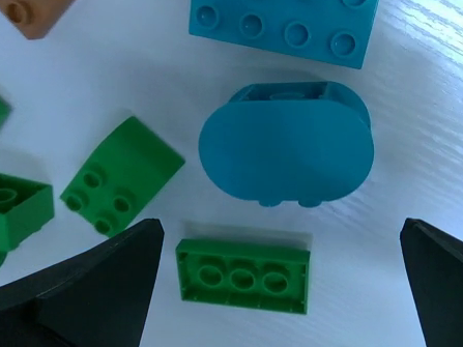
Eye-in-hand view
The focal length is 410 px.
Input: Where does the dark green brick at pixel [222, 272] sit laterally compared with the fingertips?
Output: left: 2.9 cm
Input: Along the gripper's pointing direction, how far is the fingertip plane from the dark green brick at pixel [222, 272]?
Output: 0.9 cm
